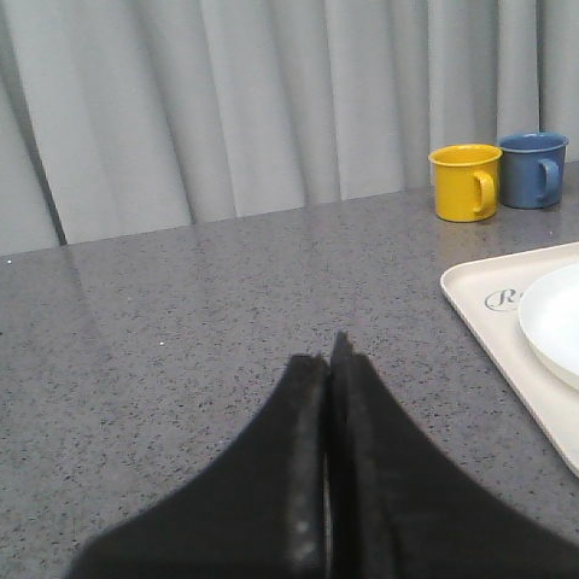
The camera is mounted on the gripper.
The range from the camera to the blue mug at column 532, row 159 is 62.8 centimetres.
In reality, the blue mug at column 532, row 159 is 6.3 centimetres wide.
